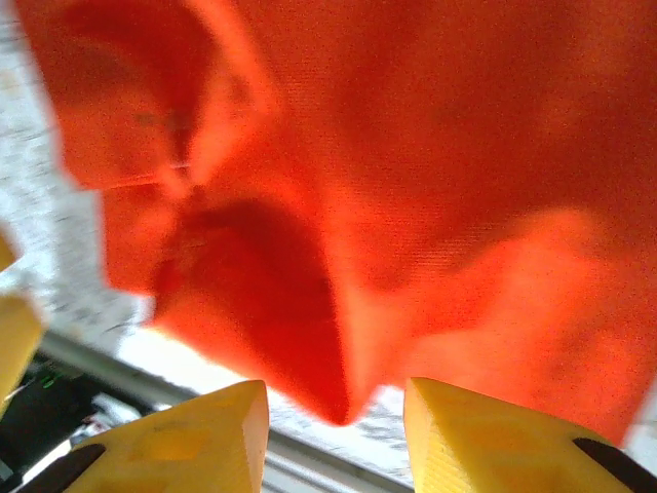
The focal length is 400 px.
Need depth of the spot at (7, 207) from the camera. about 30.7 centimeters
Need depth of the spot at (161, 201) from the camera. about 22.3 centimeters
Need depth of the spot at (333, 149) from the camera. about 12.8 centimeters
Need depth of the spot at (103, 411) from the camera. about 37.0 centimeters
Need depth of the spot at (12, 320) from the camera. about 11.4 centimeters
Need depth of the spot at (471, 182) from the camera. about 12.2 centimeters
